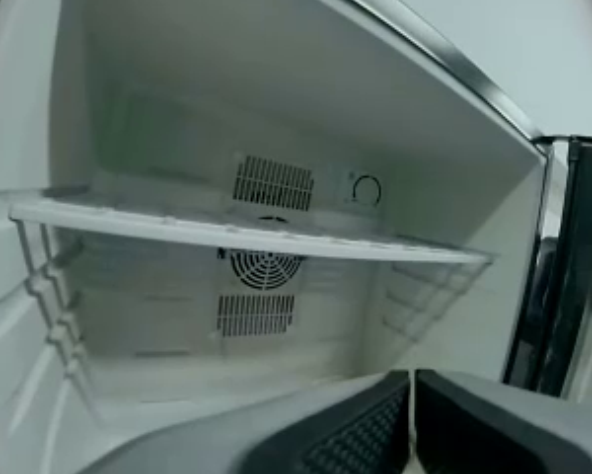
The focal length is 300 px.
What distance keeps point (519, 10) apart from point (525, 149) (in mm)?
801

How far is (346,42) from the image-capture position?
5.61 inches

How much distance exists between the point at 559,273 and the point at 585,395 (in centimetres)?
12.7

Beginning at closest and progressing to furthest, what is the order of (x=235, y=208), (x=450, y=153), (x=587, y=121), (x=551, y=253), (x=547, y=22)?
(x=551, y=253) → (x=450, y=153) → (x=235, y=208) → (x=547, y=22) → (x=587, y=121)

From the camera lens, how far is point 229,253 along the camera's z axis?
332mm

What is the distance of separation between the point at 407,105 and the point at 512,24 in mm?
772

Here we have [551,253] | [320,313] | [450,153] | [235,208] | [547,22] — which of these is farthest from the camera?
[547,22]

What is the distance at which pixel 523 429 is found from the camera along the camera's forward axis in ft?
0.17

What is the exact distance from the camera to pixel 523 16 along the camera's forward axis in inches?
22.61

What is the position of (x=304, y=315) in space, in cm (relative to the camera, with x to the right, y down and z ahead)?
(0.8, 9.9, 38.7)

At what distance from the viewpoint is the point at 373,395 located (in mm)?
87

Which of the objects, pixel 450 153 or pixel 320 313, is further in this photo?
pixel 320 313

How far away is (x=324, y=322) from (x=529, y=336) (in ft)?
0.85

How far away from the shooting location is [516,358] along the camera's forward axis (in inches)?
9.04

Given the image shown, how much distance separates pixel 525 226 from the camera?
0.756 feet

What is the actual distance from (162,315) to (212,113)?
20.5cm

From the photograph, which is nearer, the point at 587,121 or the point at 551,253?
the point at 551,253

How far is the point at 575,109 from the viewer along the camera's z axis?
799 millimetres

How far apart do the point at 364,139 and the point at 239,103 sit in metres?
0.13

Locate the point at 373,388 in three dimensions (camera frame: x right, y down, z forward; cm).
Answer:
(2.3, 5.1, 9.3)

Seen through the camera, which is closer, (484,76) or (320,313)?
(484,76)

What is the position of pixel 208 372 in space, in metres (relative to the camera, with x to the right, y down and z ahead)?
(-0.107, 0.151, 0.346)

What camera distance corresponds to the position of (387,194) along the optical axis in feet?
1.31
